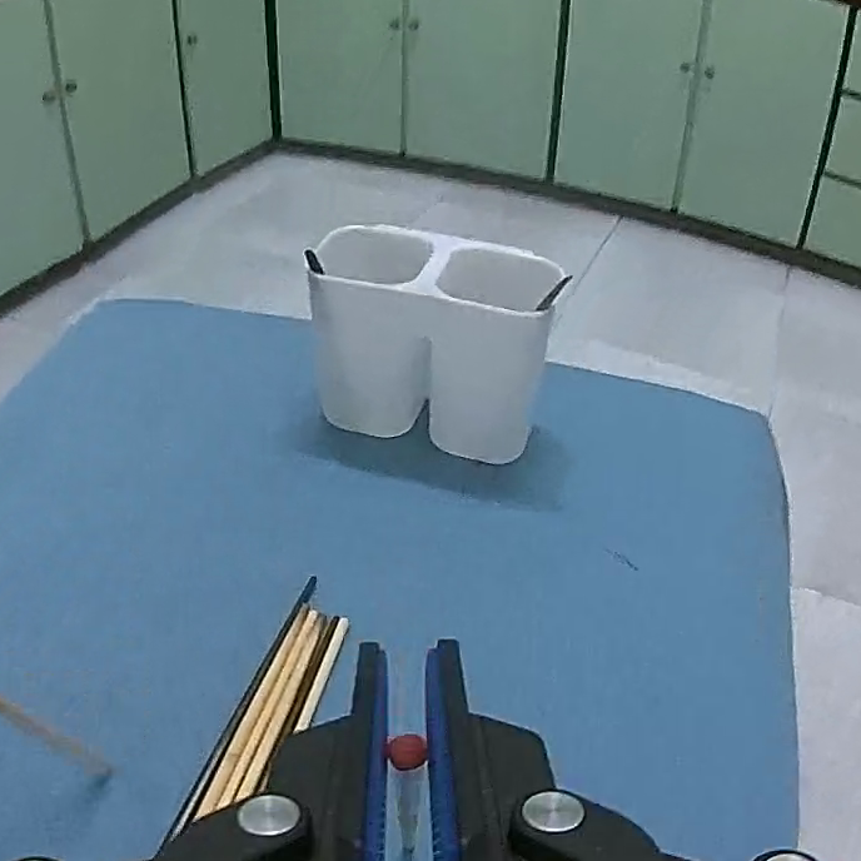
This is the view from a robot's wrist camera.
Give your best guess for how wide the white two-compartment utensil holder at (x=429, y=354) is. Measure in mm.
146 mm wide.

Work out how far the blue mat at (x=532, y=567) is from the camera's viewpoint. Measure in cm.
It's about 43.9 cm away.

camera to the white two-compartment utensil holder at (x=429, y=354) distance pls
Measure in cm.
I'd say 47.0 cm.

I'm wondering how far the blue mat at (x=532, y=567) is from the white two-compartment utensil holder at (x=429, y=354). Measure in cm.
approx 14.3 cm

